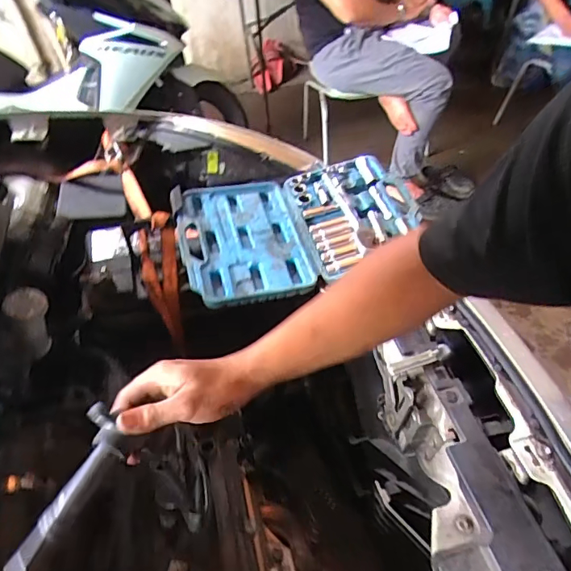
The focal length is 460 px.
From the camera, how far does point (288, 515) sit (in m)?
0.67

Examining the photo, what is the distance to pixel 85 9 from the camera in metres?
1.51

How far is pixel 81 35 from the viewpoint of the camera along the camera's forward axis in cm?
166.5

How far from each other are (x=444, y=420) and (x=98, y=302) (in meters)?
0.53

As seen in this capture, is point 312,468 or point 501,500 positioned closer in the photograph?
point 501,500

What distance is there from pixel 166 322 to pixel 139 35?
1356mm

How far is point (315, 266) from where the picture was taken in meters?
0.72

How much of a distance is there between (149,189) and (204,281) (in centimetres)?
42.0

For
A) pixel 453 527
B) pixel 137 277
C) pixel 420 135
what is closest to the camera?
pixel 453 527

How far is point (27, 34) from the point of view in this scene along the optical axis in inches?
84.88

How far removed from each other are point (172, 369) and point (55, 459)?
21.8 centimetres

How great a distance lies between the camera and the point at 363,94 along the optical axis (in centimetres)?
205.8

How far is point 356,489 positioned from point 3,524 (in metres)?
0.51

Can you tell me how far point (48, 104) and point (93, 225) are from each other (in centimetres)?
118.4

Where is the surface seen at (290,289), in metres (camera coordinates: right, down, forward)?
(0.008, 0.005, 0.691)

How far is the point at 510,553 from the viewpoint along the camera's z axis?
0.46 m

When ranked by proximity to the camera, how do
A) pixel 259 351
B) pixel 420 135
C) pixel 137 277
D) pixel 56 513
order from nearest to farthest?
1. pixel 56 513
2. pixel 259 351
3. pixel 137 277
4. pixel 420 135

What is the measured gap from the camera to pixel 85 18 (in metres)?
1.57

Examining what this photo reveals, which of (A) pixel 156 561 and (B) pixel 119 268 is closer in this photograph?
(A) pixel 156 561

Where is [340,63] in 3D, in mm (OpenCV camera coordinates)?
(232, -932, 1934)

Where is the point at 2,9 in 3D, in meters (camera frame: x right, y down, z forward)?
(-1.315, -1.285, 2.145)

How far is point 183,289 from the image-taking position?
0.77 metres

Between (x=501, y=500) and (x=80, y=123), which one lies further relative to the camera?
(x=80, y=123)
